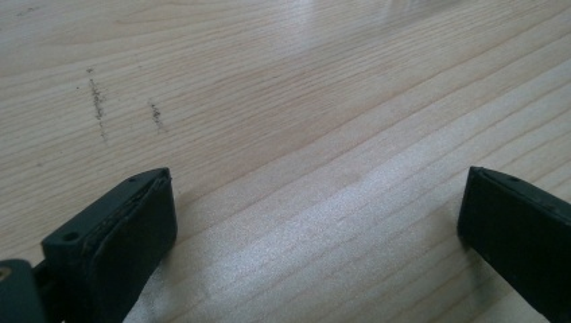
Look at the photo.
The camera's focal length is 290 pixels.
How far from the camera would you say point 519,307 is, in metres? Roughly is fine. Roughly 0.08 metres.
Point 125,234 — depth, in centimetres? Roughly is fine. Roughly 6 centimetres.
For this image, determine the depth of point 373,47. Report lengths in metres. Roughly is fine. Roughly 0.14 metres.
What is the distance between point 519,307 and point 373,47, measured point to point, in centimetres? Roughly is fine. Roughly 11 centimetres.
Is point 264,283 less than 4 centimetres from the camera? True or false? False.
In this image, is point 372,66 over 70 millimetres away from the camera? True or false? True.
